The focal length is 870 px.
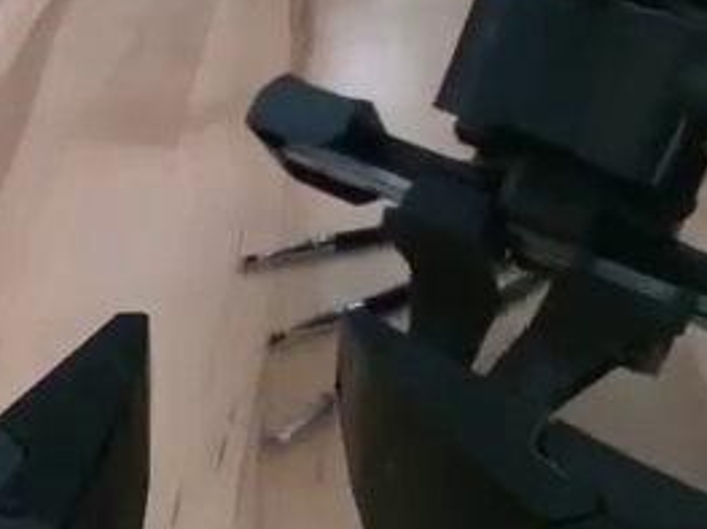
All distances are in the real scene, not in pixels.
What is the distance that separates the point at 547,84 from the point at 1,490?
17.2cm

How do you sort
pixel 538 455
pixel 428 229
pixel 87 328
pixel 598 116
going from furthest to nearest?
1. pixel 87 328
2. pixel 428 229
3. pixel 598 116
4. pixel 538 455

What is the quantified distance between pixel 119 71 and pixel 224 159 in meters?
0.09

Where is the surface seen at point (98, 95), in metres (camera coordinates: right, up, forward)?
(-0.119, 0.079, 0.390)

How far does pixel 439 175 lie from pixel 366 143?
0.03 metres

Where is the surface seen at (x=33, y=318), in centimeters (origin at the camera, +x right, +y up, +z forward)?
(-10.8, -1.9, 28.2)

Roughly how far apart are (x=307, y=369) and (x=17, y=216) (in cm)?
12.8

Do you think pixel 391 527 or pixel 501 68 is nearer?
pixel 391 527

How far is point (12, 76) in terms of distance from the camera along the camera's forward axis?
39.2 centimetres

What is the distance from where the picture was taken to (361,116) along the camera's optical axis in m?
0.27

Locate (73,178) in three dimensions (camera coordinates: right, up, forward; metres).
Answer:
(-0.114, 0.035, 0.341)

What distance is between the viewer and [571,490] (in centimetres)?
6.9

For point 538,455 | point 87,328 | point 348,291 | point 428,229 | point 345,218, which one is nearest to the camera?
point 538,455

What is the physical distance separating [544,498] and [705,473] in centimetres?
23.7

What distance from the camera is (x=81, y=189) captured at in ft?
1.10

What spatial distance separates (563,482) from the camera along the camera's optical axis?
0.230 feet

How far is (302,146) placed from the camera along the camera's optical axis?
269 mm

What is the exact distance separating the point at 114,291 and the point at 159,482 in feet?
0.26

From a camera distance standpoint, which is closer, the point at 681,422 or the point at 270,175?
the point at 681,422

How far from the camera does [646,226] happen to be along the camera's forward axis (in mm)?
223

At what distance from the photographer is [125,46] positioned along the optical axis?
16.85 inches

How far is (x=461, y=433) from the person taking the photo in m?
0.08

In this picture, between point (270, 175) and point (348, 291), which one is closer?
point (348, 291)
